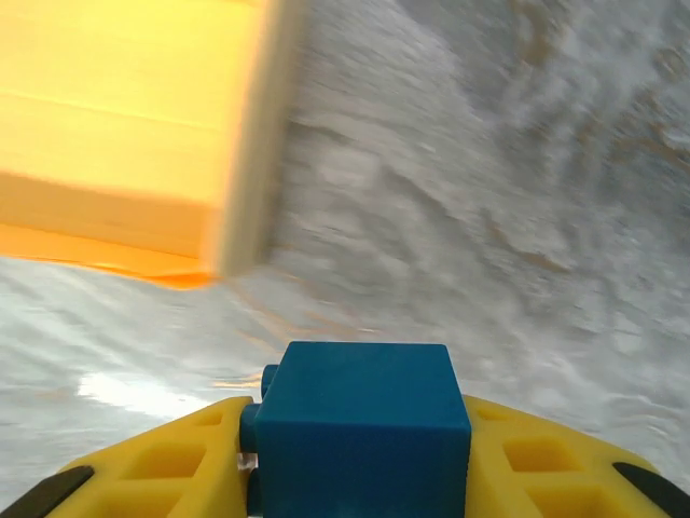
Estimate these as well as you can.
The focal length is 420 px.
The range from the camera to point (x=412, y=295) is 16 centimetres.
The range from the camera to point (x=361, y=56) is 16 centimetres.
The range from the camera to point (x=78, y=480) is 6 centimetres.
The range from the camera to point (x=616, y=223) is 16 centimetres.
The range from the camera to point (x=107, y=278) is 17 centimetres.
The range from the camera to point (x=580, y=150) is 16 centimetres.
